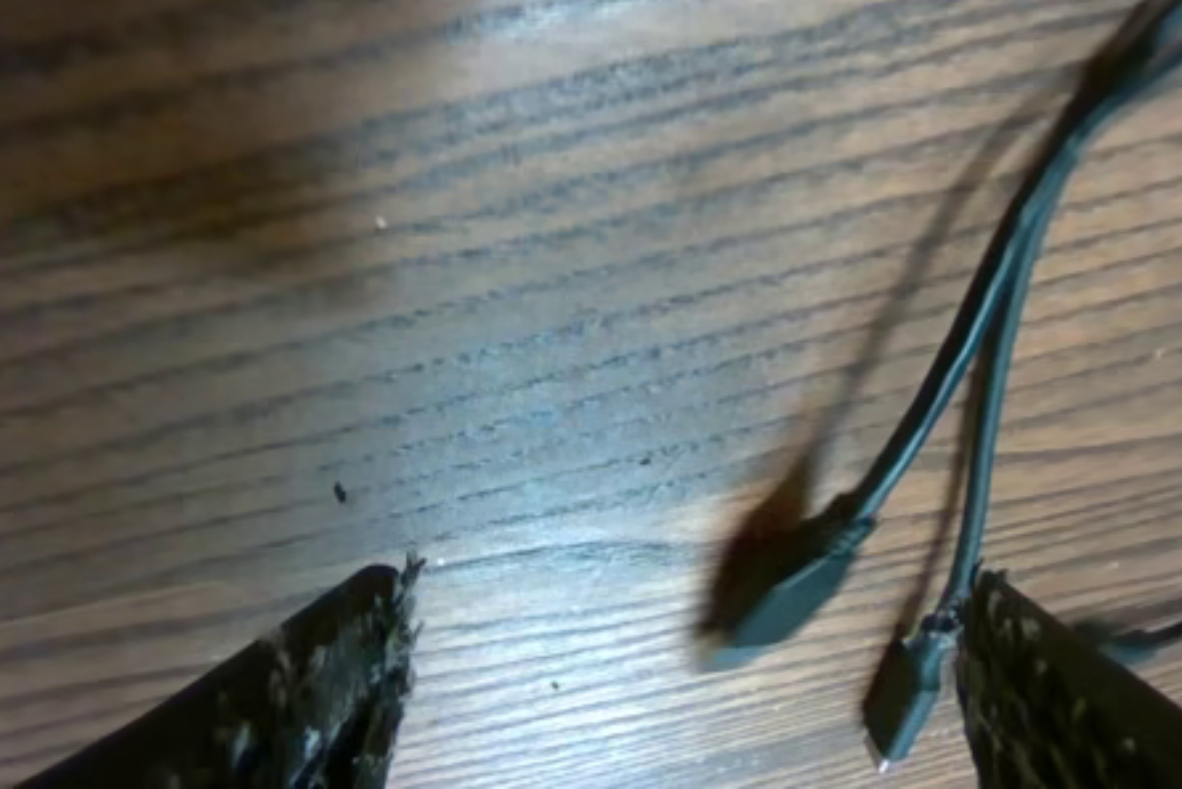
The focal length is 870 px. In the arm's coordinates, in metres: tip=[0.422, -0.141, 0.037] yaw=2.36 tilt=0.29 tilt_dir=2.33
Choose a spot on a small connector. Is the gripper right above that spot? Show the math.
Small connector: pixel (901, 694)
Going straight down, the gripper lands at: (607, 404)
Error right in the image ≈ 0.062 m
Error up in the image ≈ -0.087 m
Image right, in the arm's axes = (cos(yaw), sin(yaw)) = (cos(2.36), sin(2.36)) = (-0.710, 0.704)
Image up, in the arm's axes = (-sin(yaw), cos(yaw)) = (-0.704, -0.710)
Move = error right * image right + error up * image up = 0.062 * (-0.710, 0.704) + (-0.087) * (-0.704, -0.710) = (0.017, 0.105) m
Goal = tip + move = (0.422, -0.141) + (0.017, 0.105) = (0.439, -0.036) m
Length of the move = sqrt(0.017^2 + 0.105^2) = 0.106 m
Lined up (within 0.02 m)? 0.106 >= 0.02, so no
